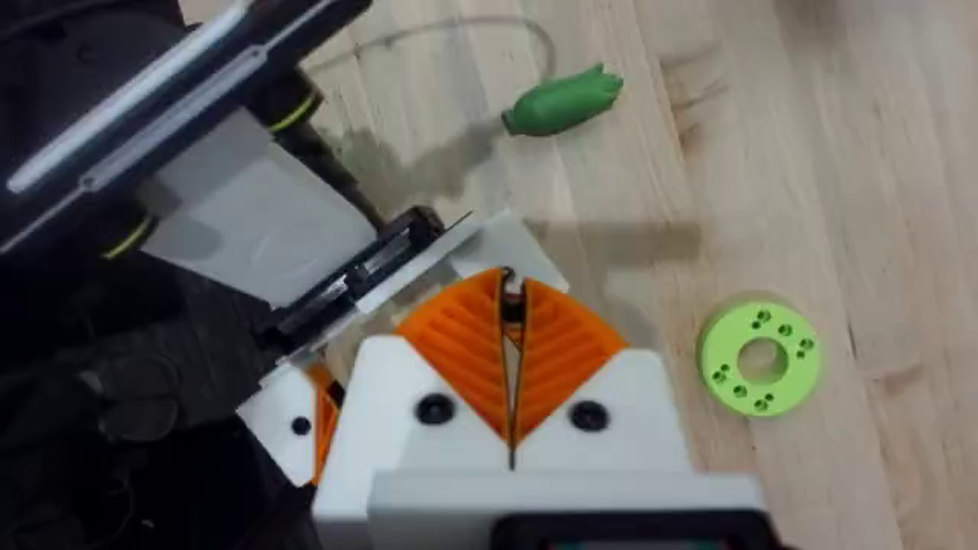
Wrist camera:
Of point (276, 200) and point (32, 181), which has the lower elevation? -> point (276, 200)
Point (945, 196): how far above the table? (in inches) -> 0.0 inches
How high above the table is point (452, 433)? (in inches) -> 13.6 inches
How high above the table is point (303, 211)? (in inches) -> 9.2 inches
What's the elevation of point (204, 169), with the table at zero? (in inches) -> 10.9 inches
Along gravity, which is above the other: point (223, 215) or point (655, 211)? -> point (223, 215)
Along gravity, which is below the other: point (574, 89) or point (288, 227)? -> point (574, 89)
